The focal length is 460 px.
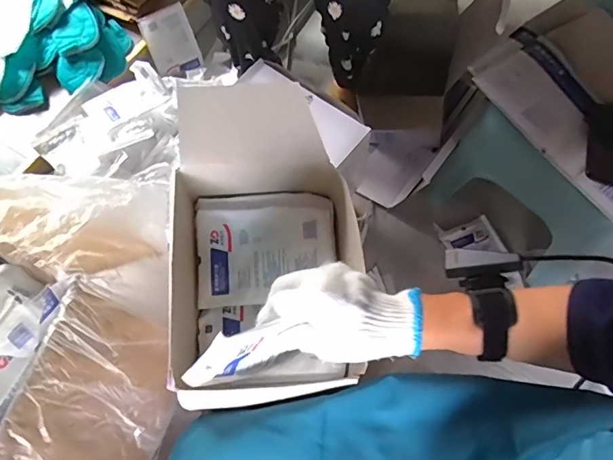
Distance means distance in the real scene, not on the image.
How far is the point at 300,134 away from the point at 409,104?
1.683 ft

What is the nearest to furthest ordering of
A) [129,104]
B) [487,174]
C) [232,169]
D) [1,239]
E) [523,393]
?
[523,393], [1,239], [232,169], [487,174], [129,104]

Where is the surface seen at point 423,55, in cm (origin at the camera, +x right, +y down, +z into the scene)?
(26.7, -39.9, 104.8)

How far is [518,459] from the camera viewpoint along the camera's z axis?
43.0cm

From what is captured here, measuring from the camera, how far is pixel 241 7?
813 millimetres

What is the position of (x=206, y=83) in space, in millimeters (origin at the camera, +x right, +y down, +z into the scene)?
(-260, -381, 1191)

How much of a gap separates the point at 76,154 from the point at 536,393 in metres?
1.007

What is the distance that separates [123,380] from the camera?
0.509 metres

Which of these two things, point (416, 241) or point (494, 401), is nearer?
point (494, 401)

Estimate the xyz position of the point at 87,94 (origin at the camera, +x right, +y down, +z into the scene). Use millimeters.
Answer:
(-535, -331, 1121)

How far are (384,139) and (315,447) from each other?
0.864 metres

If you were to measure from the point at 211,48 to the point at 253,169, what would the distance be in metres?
0.810

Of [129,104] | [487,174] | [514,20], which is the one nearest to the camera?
[487,174]

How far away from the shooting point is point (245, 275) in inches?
23.69

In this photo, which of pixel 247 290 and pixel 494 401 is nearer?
pixel 494 401

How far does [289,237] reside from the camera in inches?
24.63

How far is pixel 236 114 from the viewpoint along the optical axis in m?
0.578

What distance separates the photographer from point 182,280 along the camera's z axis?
0.602 meters

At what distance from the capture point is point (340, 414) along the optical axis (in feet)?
1.528

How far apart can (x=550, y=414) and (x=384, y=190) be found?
752 millimetres

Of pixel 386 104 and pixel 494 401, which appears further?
pixel 386 104

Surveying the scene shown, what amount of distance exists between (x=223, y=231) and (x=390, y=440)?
326 mm

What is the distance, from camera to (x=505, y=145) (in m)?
0.863
